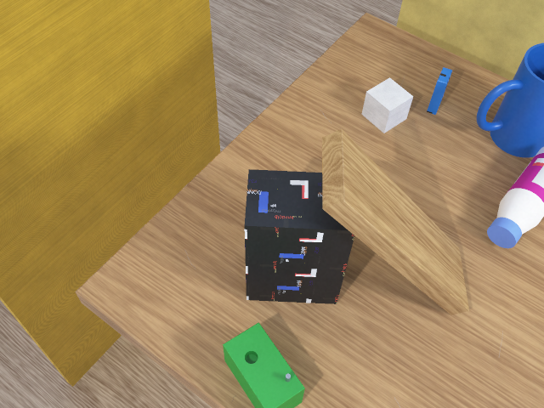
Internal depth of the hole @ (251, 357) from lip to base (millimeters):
8
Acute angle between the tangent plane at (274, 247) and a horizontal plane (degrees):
90
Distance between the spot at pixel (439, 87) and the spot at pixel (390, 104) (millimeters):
62
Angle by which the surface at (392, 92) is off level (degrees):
0
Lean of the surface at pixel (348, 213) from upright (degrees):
0
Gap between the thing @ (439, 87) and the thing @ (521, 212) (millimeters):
121
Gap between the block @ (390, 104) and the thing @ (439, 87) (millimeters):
28
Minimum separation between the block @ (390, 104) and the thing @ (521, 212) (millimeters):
144
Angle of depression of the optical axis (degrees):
56
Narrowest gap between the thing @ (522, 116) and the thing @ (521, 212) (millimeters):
8
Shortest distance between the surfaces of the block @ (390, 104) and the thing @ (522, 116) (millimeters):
73
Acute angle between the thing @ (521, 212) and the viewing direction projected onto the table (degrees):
38
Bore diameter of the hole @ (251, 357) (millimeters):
11
